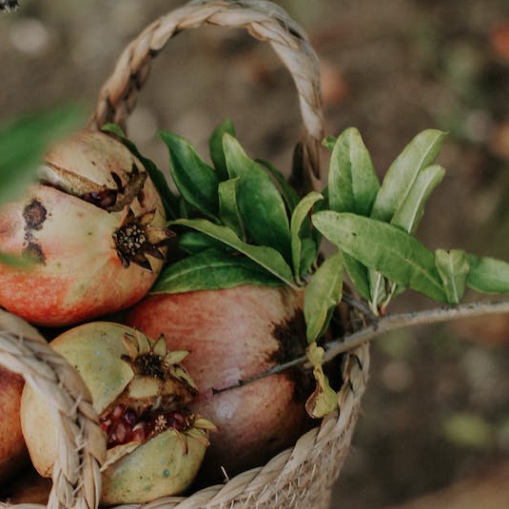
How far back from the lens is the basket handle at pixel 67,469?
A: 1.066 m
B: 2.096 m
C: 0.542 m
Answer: C
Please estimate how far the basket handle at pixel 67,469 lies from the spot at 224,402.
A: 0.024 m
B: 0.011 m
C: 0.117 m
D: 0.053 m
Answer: C
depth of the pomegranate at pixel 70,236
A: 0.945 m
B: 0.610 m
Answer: B
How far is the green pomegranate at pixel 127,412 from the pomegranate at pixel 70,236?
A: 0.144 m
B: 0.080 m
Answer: B
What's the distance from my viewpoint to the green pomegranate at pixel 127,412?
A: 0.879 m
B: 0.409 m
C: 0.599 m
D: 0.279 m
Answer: C
